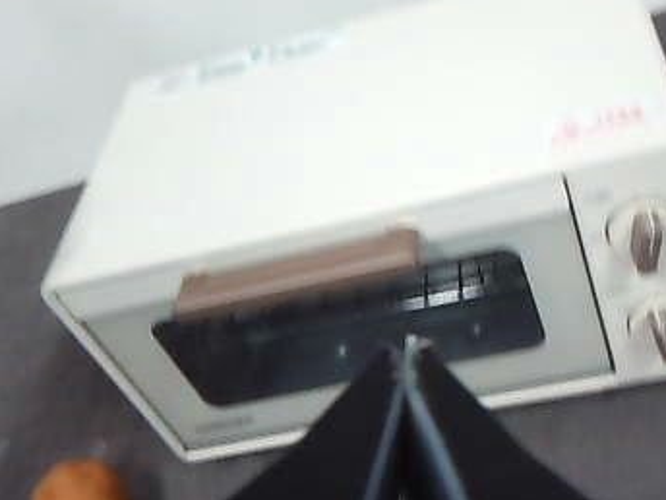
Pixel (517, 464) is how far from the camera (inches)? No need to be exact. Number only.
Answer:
4
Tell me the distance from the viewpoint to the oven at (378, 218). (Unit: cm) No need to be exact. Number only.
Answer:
44
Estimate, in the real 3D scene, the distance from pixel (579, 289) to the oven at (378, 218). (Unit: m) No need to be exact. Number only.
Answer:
0.12
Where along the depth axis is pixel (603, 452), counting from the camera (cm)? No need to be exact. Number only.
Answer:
53
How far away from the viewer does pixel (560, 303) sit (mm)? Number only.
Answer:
484
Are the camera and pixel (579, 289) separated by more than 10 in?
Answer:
Yep
